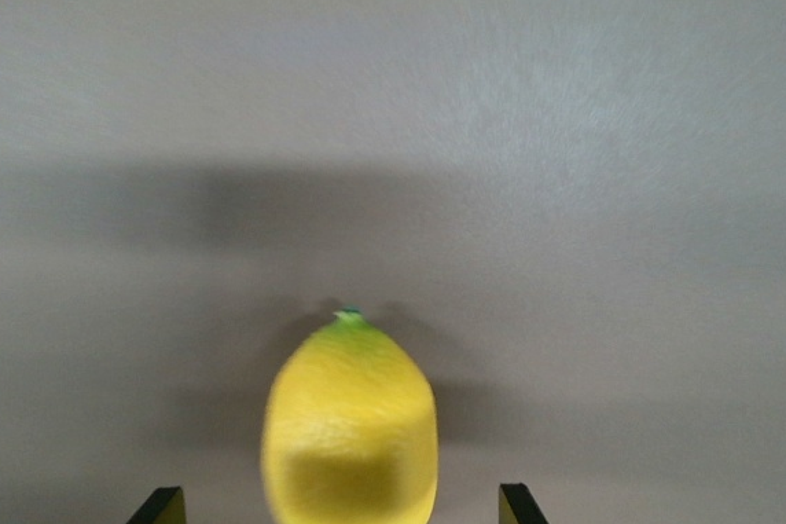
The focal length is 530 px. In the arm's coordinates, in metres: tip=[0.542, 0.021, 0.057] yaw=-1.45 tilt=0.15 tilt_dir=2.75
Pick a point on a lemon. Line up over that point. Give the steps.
Lemon: at (349, 436)
Spot straight below the gripper: (345, 482)
Error right in the picture ≈ 0.002 m
Error up in the picture ≈ 0.015 m
Picture right, in the arm's axes = (cos(yaw), sin(yaw)) = (cos(-1.45), sin(-1.45)) = (0.121, -0.993)
Picture up, in the arm's axes = (-sin(yaw), cos(yaw)) = (0.993, 0.121)
Move = error right × picture right + error up × picture up = 0.002 × (0.121, -0.993) + 0.015 × (0.993, 0.121) = (0.015, 0.000) m
New position = tip + move = (0.542, 0.021) + (0.015, 0.000) = (0.557, 0.021) m
Distance to move = √(0.015² + 0.000²) = 0.015 m
Lined up to begin with (within 0.02 m)? 0.015 < 0.02, so yes
